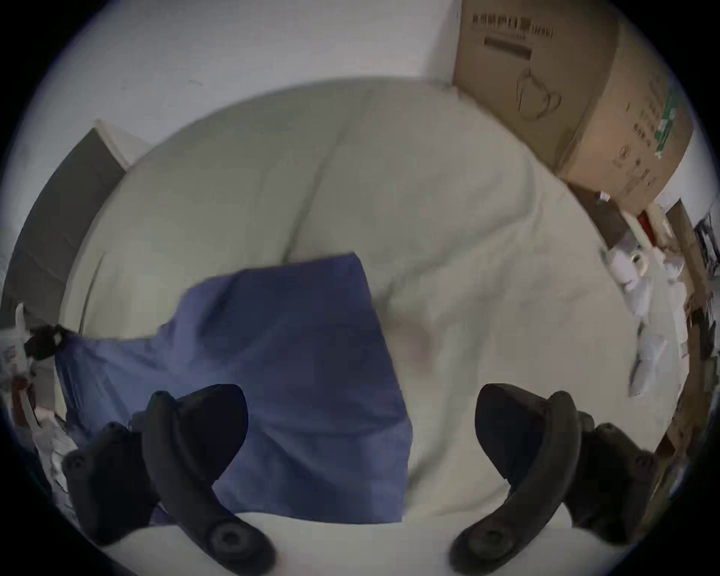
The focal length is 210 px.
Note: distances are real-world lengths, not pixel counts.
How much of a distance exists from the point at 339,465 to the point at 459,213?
8.37 inches

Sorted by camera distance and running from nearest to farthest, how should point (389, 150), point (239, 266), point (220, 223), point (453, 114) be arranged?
point (239, 266)
point (220, 223)
point (389, 150)
point (453, 114)

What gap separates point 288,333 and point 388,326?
0.065 meters

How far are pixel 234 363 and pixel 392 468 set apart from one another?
0.124 metres

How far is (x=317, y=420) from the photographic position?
0.368 feet

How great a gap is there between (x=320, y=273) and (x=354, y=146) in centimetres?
16.6

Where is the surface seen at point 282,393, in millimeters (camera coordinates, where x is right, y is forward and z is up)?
(-49, 119, -66)

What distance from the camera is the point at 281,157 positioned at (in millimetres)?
210

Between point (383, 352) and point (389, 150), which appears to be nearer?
point (383, 352)

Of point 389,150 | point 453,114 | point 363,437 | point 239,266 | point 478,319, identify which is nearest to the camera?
point 363,437

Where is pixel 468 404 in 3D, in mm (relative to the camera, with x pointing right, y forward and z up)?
(70, 112, -74)

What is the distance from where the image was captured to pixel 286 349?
129mm

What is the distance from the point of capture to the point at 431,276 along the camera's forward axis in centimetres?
14.6

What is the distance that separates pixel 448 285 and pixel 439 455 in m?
0.115

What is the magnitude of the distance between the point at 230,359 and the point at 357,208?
0.154m

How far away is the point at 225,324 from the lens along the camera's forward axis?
136 millimetres

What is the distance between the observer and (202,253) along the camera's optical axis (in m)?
0.163

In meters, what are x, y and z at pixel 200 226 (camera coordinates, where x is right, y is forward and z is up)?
(-0.166, 0.177, 0.065)

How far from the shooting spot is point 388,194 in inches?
6.98

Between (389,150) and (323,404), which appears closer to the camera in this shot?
(323,404)

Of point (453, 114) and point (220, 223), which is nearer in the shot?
point (220, 223)

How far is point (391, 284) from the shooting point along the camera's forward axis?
0.144 m

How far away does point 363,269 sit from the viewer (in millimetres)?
149
